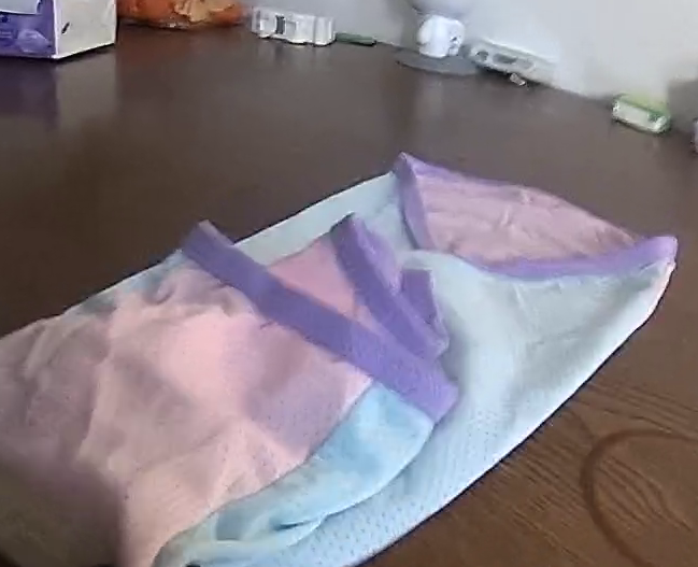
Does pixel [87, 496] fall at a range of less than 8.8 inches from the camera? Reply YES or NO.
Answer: YES.
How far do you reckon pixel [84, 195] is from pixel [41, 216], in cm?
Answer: I get 3.6 centimeters.
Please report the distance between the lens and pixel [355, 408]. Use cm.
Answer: 22.8 centimeters.
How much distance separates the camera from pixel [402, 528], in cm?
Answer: It's about 21.1 centimeters away.
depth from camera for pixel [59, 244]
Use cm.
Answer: Looks like 35.1 centimeters.
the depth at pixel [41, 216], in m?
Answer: 0.375 meters.
